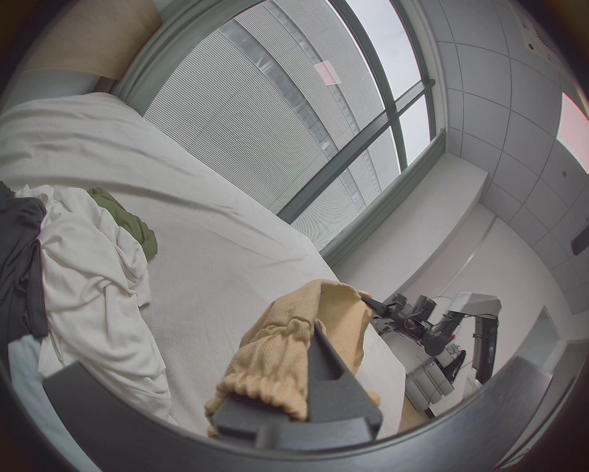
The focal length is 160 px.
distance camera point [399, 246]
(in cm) 180.3 cm
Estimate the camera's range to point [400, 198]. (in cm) 188.9 cm
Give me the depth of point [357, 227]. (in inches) 72.2 in
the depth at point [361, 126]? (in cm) 129.7 cm
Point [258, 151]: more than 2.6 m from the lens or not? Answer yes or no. no
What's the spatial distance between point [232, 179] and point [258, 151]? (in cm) 28.3 cm
